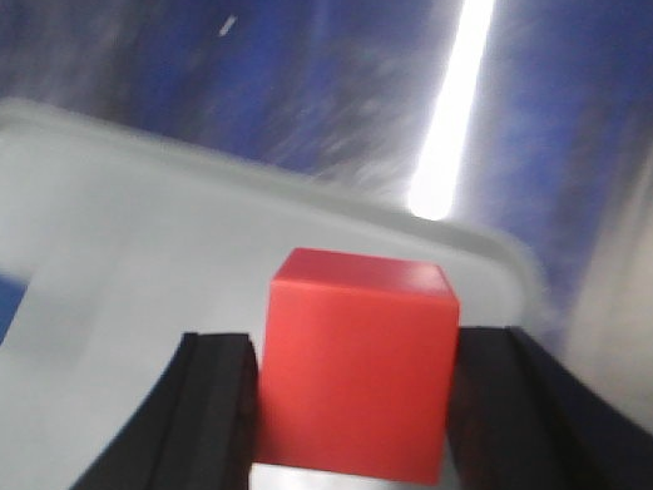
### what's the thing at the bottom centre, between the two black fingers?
It's a plain red block.

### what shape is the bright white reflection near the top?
It's a long, thin straight strip.

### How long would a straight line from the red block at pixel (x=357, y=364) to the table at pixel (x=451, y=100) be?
Approx. 0.275 m

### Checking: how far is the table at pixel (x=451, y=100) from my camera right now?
Approx. 0.351 m

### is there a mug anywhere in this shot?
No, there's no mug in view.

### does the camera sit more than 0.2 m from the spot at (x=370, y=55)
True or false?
True

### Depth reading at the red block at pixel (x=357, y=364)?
Approx. 0.105 m

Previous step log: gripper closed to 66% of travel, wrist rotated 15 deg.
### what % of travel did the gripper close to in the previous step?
66%

